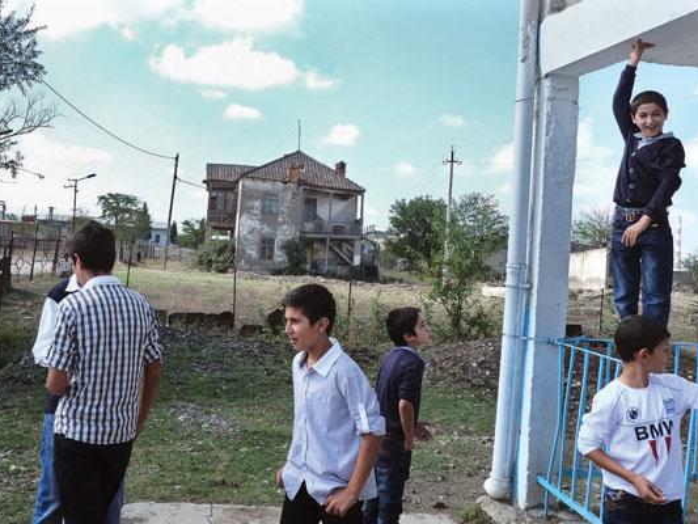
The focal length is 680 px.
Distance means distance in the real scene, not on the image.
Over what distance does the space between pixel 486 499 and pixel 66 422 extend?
9.09 feet

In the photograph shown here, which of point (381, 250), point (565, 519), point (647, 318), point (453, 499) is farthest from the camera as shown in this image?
point (381, 250)

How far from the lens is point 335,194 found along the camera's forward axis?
49.2m

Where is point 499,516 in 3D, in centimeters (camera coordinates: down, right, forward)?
(159, 94, 419)

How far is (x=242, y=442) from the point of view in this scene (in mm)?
6274

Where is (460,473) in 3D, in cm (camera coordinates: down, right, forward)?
(175, 92, 557)

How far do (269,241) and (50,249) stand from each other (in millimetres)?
13995

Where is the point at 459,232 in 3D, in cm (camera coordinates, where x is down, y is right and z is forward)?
(-49, 181, 1109)

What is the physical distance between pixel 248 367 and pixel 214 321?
2.74m

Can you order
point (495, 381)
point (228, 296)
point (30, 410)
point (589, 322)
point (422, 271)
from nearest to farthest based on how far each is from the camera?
point (30, 410) → point (495, 381) → point (422, 271) → point (589, 322) → point (228, 296)

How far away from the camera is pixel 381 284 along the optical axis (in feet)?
125

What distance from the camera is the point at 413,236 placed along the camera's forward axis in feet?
175

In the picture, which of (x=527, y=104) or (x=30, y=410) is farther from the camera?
(x=30, y=410)

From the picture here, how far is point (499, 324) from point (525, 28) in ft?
26.7

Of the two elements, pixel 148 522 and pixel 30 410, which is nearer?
pixel 148 522

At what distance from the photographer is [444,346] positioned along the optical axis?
10.6 metres

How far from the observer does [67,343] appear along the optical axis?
2717mm

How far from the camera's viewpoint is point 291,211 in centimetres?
4679

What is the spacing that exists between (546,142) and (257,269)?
4204 centimetres

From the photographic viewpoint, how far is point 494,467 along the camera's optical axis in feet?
14.6

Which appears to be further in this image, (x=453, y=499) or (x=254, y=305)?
(x=254, y=305)

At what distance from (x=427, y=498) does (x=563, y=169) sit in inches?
99.3

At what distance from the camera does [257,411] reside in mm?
7650
